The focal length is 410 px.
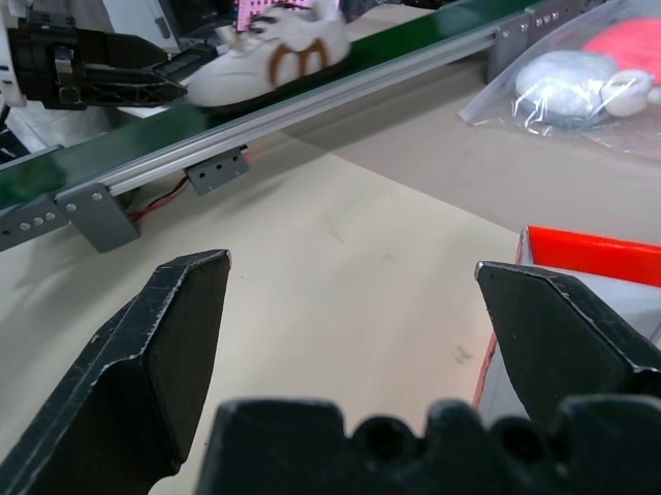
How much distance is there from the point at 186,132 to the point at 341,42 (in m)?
0.166

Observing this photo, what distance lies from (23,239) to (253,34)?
0.854ft

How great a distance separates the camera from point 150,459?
0.214 ft

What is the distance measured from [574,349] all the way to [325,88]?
35.3cm

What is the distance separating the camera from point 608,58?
1.179ft

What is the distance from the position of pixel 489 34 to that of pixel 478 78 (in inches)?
2.64

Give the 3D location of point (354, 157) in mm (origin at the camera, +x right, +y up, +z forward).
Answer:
(30, 89, 411)

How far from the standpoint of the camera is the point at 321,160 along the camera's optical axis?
16.36 inches

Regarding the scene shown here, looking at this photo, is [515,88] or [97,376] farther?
[515,88]

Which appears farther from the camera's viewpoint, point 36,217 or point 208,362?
point 36,217

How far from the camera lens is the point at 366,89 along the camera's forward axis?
15.34 inches

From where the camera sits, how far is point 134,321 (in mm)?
64

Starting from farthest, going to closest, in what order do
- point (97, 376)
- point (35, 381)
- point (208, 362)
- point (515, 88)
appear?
point (515, 88) → point (35, 381) → point (208, 362) → point (97, 376)

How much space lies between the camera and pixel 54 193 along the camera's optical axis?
33.4 centimetres

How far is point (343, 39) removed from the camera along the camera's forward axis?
1.252 feet

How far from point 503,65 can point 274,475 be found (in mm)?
491

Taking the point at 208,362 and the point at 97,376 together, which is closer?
the point at 97,376

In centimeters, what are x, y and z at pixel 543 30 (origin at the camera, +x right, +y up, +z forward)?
(23.3, 22.9, 42.9)

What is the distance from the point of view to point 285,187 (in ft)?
1.288

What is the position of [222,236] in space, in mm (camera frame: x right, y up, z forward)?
(-90, 8, 359)

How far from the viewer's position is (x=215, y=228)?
369mm

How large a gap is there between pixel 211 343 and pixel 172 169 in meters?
0.305

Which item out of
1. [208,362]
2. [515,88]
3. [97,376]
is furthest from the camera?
[515,88]
